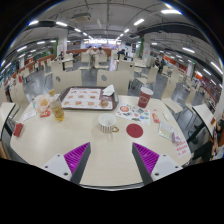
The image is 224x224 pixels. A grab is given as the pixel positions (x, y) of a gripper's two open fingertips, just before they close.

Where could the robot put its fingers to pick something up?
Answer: [[97, 123], [115, 125]]

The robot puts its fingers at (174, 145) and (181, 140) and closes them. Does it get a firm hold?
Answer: No

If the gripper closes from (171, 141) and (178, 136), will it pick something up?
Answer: Yes

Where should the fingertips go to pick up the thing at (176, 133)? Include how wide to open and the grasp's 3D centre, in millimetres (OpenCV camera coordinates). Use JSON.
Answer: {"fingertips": [[170, 133], [178, 143]], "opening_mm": 86, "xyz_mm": [367, 158, 401]}

